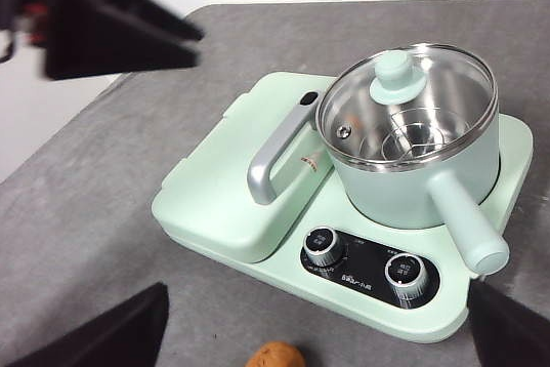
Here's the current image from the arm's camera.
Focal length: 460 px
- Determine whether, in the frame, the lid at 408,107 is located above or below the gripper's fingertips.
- Above.
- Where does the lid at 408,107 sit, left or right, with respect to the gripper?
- Right.
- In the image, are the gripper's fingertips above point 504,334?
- Yes.
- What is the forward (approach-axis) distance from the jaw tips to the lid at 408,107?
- 305 millimetres.
